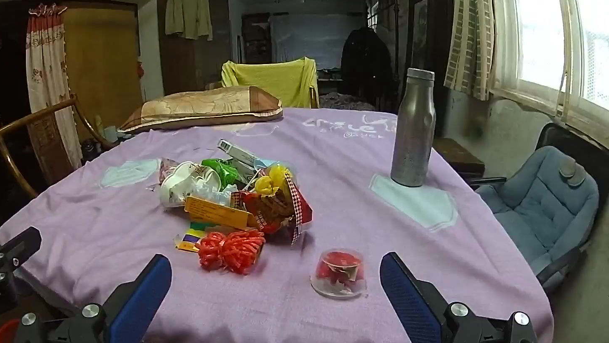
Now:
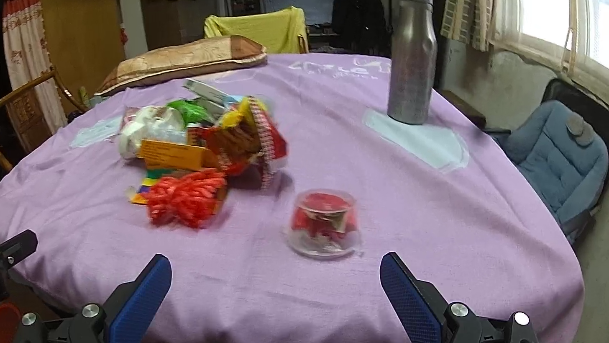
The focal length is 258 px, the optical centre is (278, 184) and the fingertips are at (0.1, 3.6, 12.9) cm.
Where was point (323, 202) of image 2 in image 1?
[341, 259]
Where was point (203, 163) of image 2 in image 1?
[247, 224]
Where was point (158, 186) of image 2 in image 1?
[209, 239]
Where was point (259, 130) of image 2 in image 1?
[294, 201]
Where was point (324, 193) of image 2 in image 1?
[341, 252]
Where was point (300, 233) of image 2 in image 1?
[323, 280]
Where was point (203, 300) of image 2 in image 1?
[254, 328]
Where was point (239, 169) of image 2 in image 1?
[273, 229]
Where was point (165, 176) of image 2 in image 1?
[210, 230]
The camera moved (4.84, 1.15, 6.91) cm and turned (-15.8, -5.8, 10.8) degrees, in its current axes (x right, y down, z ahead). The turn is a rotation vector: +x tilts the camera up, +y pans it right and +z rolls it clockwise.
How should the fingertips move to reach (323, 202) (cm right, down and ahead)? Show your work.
Same point in image 1: (341, 259)
Lens distortion: too large to triangulate
Estimated depth ≈ 17.0 cm
Right of the camera = (x - centre x) * depth / focal length = (323 - 278) * 17.0 / 258 = 3.0 cm
Down from the camera = (y - centre y) * depth / focal length = (202 - 184) * 17.0 / 258 = 1.2 cm
From the fingertips = (right, down, depth) - fingertips = (3.0, 1.2, 17.0) - (0.1, 3.6, 12.9) = (2.9, -2.4, 4.1) cm
Between the fingers? no
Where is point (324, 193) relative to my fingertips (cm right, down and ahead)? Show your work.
Same point in image 1: (341, 252)
Lens distortion: too large to triangulate
Estimated depth ≈ 18.4 cm
Right of the camera = (x - centre x) * depth / focal length = (324 - 278) * 18.4 / 258 = 3.3 cm
Down from the camera = (y - centre y) * depth / focal length = (193 - 184) * 18.4 / 258 = 0.6 cm
From the fingertips = (right, down, depth) - fingertips = (3.3, 0.6, 18.4) - (0.1, 3.6, 12.9) = (3.2, -3.0, 5.5) cm
Between the fingers? no
